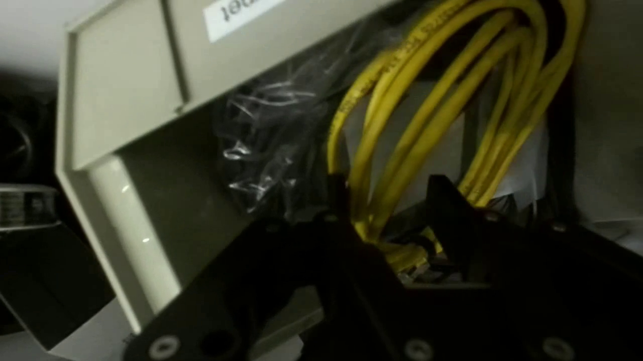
What's the distance to pixel (x=109, y=198) from the camera position?
Answer: 13.6 centimeters
camera to pixel (x=156, y=325) distance pls
Answer: 8.0 centimeters
How far from the camera would you say pixel (x=209, y=326) is?
Answer: 8.2 centimeters
From the camera, how far is pixel (x=435, y=18)?
Answer: 13.2 centimeters
Checking: how far is pixel (x=131, y=246) from my camera right now?
Answer: 13.5 centimeters
What is the depth value of pixel (x=66, y=175)?
Answer: 12.8 centimeters
Is pixel (x=91, y=177) less than 10 centimeters from the camera? Answer yes or no.
Answer: no
